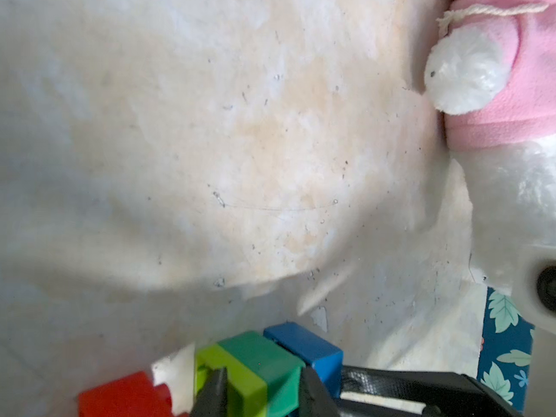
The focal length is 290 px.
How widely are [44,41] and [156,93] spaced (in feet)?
0.09

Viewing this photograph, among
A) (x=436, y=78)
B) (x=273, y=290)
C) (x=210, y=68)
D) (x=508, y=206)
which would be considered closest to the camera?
(x=210, y=68)

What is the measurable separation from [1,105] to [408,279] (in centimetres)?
26.5

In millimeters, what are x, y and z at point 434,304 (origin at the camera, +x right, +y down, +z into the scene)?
(166, 96, 308)

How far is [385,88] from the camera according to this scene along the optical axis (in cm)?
18.9

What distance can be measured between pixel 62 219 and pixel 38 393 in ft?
0.15

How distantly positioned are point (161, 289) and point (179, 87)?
64mm

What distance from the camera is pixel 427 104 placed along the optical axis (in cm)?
24.0

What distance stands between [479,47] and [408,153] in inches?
2.79

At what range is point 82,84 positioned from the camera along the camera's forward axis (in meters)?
0.08

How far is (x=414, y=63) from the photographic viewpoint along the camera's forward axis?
0.22 meters

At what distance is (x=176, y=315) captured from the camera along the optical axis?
101 mm

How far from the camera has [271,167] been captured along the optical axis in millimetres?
125

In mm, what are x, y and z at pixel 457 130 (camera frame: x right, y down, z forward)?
(148, -60, 246)

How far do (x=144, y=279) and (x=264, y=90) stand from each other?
8.2cm

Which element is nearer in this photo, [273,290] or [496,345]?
[273,290]

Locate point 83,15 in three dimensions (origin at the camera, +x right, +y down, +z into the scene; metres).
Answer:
(-0.051, -0.047, 0.075)

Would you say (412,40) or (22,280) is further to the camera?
(412,40)

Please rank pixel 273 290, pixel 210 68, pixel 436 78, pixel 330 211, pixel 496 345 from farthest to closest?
pixel 496 345, pixel 436 78, pixel 330 211, pixel 273 290, pixel 210 68

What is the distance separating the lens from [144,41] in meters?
0.09

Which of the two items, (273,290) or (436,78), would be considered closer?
(273,290)

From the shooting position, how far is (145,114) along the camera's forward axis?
0.289 feet

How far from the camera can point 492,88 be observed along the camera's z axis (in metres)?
0.18
